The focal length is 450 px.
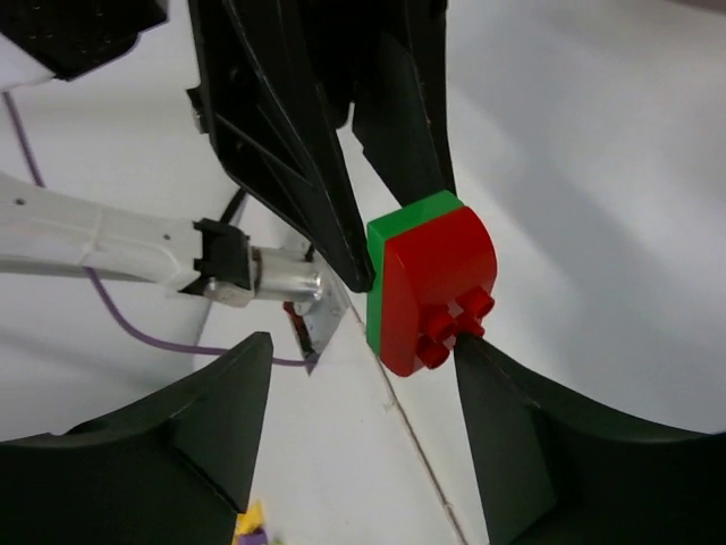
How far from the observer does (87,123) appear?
2.232 feet

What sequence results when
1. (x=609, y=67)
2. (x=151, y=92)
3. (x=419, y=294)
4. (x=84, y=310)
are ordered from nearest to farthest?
(x=419, y=294) < (x=609, y=67) < (x=151, y=92) < (x=84, y=310)

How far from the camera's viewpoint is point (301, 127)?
0.421 feet

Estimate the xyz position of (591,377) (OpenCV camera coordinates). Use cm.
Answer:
(13.4, 6.0, 26.9)

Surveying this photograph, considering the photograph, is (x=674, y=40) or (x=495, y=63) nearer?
(x=674, y=40)

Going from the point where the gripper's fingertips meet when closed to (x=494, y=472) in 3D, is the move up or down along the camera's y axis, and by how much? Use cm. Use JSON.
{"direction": "down", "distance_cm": 2.5}

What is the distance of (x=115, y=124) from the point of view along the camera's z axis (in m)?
0.696

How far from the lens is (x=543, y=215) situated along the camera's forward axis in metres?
0.306

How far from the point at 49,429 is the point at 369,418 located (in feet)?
3.808

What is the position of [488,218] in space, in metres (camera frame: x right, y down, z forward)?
(0.091, -0.046, 0.348)

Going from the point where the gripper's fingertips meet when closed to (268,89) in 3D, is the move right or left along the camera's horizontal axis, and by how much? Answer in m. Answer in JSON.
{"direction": "left", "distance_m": 0.026}

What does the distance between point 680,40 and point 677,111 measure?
1.57 inches

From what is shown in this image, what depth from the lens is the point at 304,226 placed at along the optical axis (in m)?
0.161

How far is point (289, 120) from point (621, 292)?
0.723 ft

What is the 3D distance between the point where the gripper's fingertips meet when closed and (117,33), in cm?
18.2

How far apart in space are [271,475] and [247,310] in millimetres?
281

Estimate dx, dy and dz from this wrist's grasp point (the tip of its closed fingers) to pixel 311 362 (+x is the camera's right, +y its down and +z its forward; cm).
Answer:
(-7.3, 8.6, 41.7)

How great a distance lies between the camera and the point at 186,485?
79 millimetres

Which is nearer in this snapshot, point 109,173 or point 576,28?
point 576,28

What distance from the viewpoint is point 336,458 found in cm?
50.2

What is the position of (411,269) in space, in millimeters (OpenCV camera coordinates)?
(11, -2, 125)

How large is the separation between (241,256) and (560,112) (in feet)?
1.136

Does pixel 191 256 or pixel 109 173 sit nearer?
pixel 191 256

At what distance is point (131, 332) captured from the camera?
0.430 metres

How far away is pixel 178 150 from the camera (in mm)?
769

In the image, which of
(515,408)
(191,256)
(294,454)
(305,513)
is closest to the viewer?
(515,408)

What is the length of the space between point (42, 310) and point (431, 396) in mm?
913
